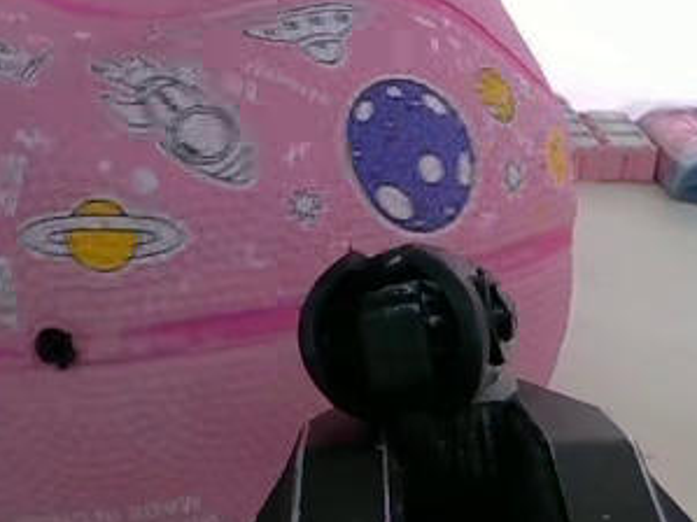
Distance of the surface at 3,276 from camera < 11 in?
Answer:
yes
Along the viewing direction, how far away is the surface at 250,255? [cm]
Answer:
about 13.9 cm
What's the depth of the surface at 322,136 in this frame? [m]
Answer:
about 0.150 m
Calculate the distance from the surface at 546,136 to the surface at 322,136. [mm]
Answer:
about 50 mm
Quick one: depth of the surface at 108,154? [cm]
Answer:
about 14.2 cm
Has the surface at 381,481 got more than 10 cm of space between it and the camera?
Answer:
no
